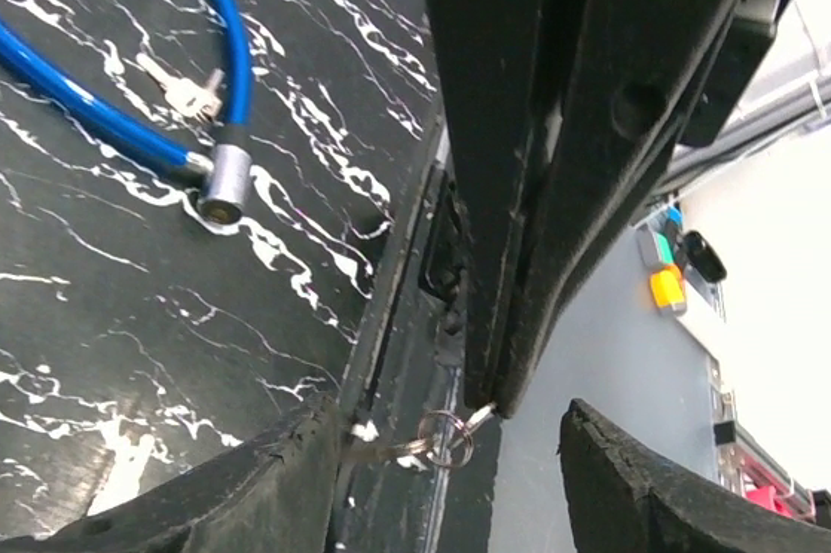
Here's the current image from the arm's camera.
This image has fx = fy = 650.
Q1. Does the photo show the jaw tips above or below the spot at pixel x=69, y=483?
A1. above

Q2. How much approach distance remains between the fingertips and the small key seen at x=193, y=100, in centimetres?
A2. 26.6

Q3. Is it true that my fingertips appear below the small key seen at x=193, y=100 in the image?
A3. yes

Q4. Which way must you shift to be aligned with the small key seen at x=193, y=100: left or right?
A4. left

